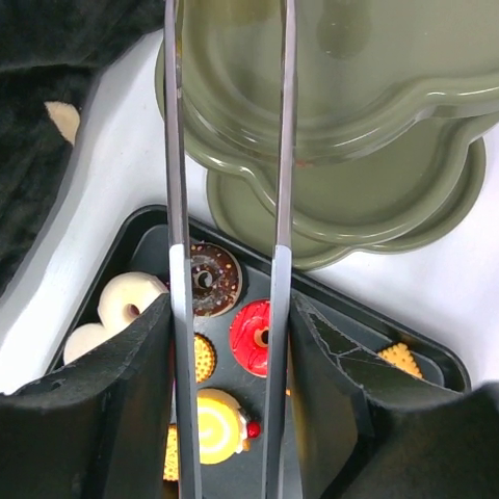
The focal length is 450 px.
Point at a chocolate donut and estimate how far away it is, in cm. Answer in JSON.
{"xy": [214, 264], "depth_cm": 40.6}
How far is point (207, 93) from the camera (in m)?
0.19
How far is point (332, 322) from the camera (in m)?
0.41
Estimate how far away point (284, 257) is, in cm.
13.3
